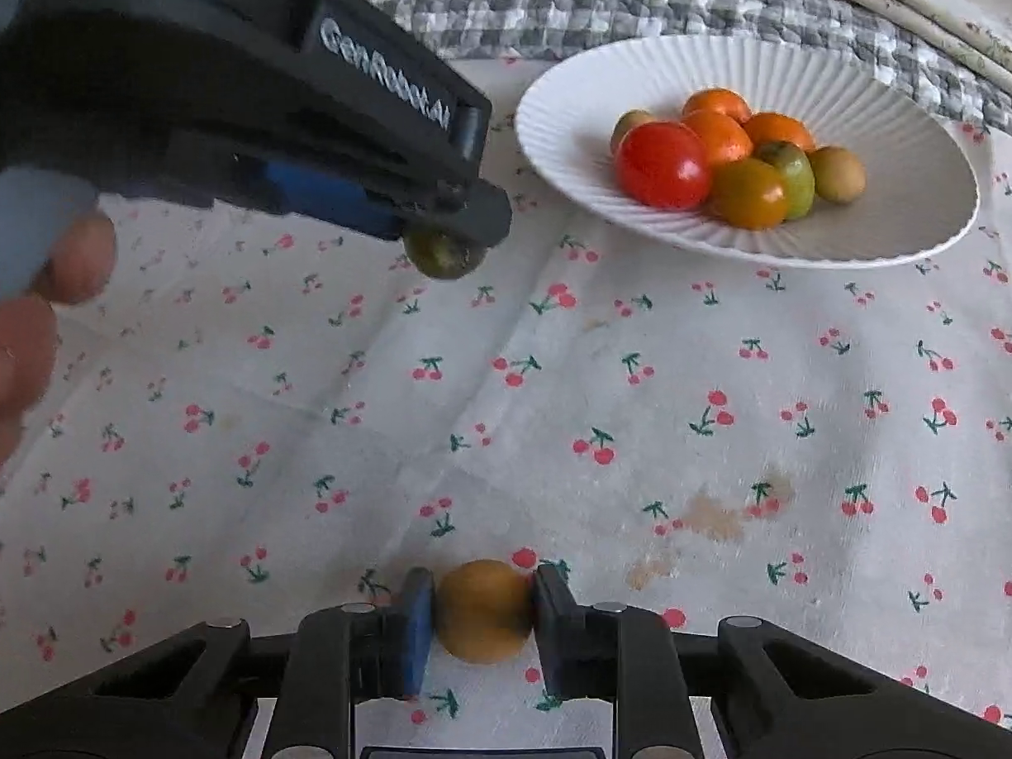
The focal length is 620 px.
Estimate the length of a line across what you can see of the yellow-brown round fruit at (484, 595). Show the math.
True size ≈ 2.3 cm
Edge pixels: (484, 559), (484, 663)
Size in the image = 663 − 559 = 104 px
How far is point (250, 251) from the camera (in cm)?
29.3
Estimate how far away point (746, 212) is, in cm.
20.9
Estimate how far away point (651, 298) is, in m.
0.226
